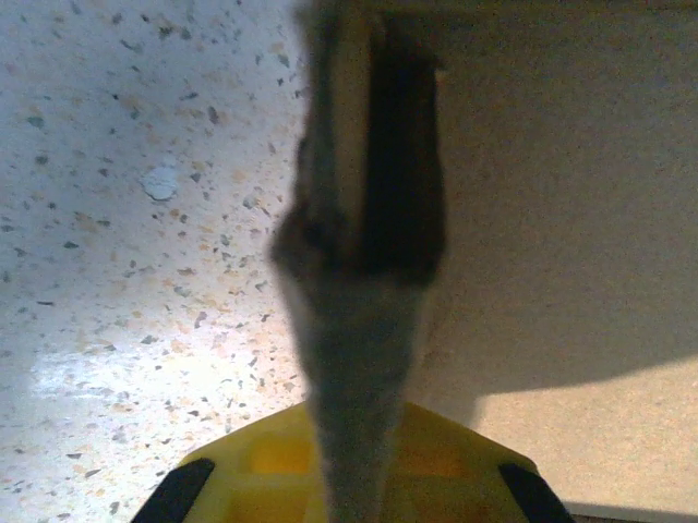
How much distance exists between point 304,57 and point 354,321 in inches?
2.60

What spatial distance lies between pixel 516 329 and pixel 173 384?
4.08 inches

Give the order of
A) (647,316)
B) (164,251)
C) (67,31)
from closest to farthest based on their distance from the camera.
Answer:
(67,31) < (164,251) < (647,316)

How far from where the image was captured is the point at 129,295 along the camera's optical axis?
0.104m

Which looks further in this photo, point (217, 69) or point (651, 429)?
point (651, 429)

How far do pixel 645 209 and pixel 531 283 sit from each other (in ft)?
0.136

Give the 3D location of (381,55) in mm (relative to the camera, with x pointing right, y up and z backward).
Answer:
(8, 50, -102)

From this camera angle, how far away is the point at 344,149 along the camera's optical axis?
0.344 feet

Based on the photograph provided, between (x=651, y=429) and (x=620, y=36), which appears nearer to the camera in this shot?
(x=620, y=36)

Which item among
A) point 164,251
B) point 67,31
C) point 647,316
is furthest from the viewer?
point 647,316

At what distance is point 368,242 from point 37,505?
11.2 centimetres

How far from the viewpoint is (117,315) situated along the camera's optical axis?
0.342ft

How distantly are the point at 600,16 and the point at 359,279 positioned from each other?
3.64 inches

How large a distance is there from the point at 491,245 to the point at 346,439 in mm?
76

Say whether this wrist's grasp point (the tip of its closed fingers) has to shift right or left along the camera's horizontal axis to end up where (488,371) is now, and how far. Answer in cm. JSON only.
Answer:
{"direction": "right", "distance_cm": 4.4}

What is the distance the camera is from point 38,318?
0.321 feet

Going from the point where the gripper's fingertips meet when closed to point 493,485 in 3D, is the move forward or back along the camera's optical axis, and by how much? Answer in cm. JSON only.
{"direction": "back", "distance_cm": 3.6}

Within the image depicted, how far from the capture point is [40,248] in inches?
3.69

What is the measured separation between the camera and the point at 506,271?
0.416 ft

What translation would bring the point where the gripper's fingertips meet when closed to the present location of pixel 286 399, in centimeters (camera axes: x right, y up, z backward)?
(-2.1, -0.9, -3.8)

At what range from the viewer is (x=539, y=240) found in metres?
0.126

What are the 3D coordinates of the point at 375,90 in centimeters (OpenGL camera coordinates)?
(0.7, 4.2, -10.4)

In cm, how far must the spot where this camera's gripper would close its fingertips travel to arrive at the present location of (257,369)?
4.1

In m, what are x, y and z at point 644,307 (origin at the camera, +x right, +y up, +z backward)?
(0.099, -0.016, -0.141)

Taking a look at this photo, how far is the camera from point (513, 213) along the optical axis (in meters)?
0.122

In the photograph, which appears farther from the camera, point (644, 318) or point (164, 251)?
point (644, 318)

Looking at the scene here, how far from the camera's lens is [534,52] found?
109mm
